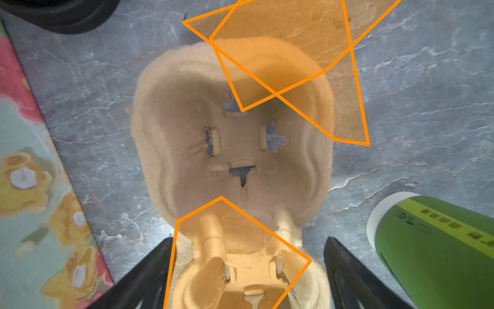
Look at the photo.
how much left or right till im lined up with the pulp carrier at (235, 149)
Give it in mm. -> 9 left
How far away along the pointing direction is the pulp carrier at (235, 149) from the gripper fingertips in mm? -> 54
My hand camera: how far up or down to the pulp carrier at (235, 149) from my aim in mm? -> 29 up
